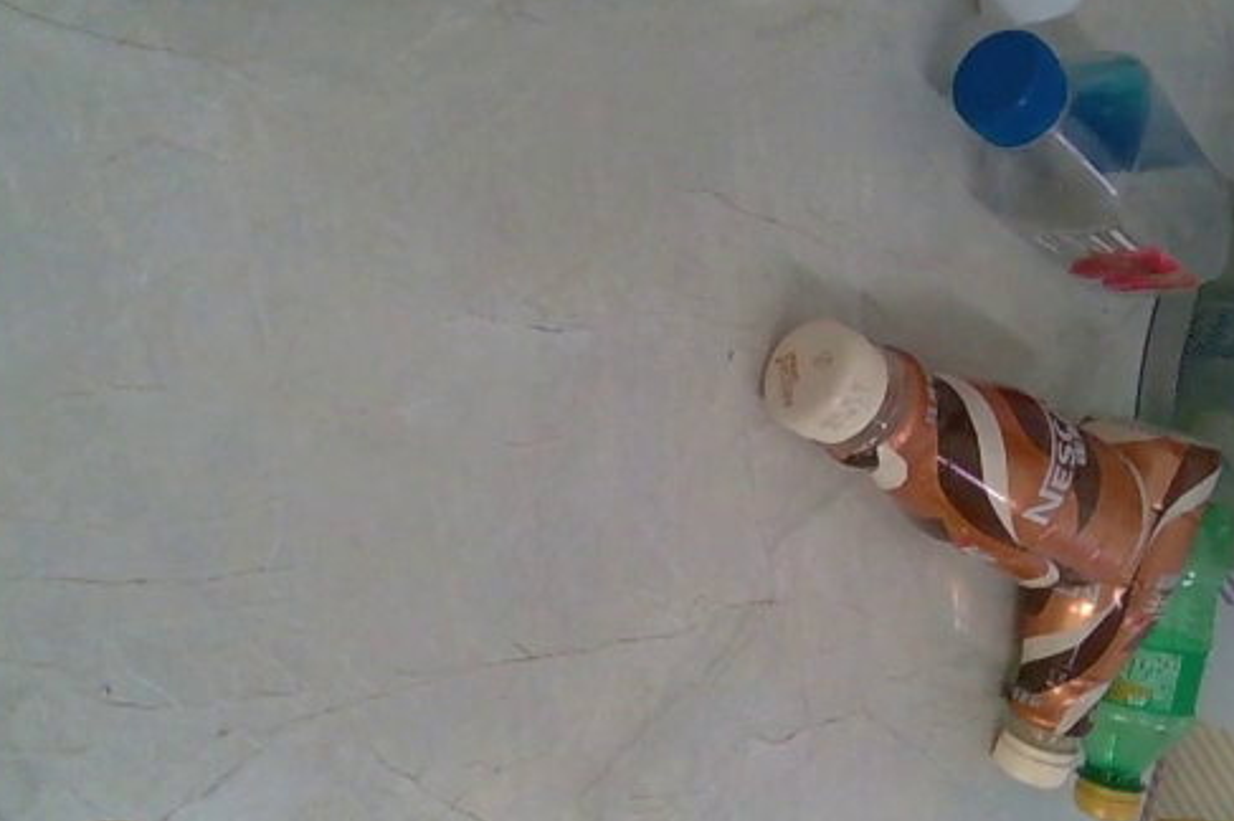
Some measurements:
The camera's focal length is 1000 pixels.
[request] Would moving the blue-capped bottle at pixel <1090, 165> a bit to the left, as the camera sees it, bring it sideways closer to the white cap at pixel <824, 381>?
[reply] yes
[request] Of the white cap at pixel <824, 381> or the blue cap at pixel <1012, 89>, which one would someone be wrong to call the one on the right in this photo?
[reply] the white cap
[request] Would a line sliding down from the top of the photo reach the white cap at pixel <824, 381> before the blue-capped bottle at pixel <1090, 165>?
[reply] no
